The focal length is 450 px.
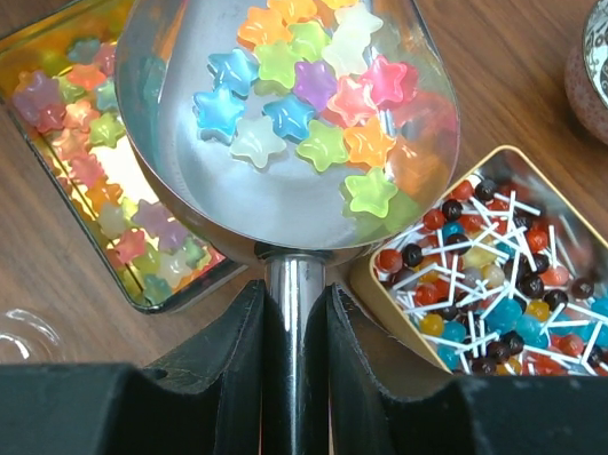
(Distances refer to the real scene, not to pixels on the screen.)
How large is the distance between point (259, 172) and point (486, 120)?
229mm

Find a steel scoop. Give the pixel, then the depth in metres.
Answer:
(222,184), 0.140 metres

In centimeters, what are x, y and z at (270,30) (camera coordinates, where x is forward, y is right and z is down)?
(15.7, -1.2, -6.8)

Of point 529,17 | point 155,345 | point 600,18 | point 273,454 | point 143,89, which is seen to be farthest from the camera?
point 529,17

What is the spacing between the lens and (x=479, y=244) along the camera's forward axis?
0.271 m

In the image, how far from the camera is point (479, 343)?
258 mm

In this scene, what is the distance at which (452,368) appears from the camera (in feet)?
0.853

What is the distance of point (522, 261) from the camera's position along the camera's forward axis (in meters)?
0.276

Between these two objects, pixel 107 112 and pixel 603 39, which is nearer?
pixel 107 112

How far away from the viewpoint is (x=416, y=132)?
16.2 centimetres

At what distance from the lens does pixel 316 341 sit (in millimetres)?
129

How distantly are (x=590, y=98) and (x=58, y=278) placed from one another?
1.094ft

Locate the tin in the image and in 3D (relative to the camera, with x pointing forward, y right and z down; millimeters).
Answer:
(5, 58), at (241, -161, -91)

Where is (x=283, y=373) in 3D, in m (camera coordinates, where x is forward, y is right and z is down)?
(0.125, -0.006, 0.041)

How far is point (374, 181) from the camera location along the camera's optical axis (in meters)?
0.151

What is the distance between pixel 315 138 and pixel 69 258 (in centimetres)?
19.2

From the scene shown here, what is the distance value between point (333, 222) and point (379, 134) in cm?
3.9

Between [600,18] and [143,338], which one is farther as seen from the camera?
[600,18]

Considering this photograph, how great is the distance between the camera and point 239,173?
0.142 m
